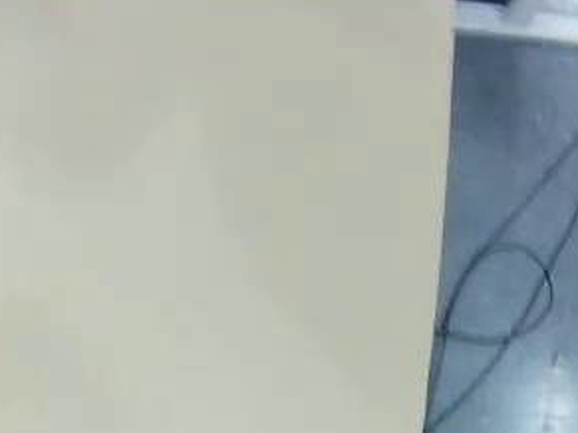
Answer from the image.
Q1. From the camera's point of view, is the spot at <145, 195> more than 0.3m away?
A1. Yep.

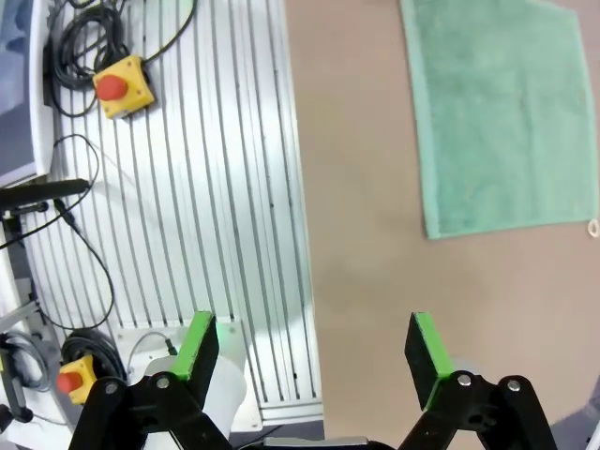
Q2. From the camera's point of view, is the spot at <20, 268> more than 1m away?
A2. Nope.

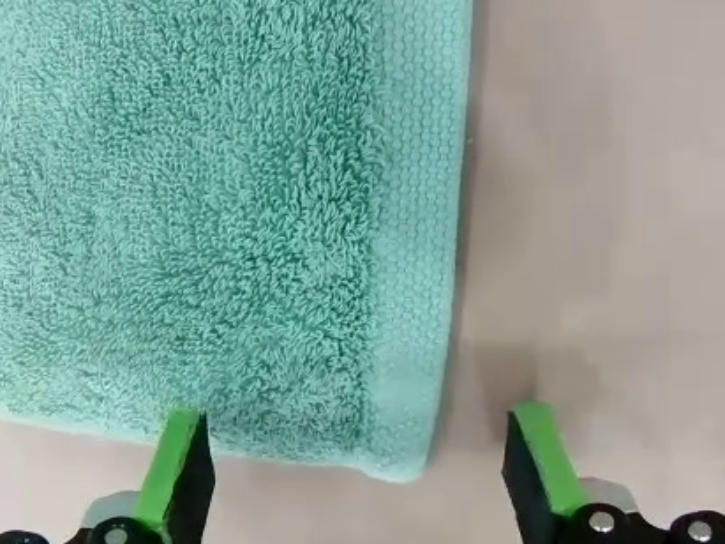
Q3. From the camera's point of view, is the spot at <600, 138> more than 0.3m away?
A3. Nope.

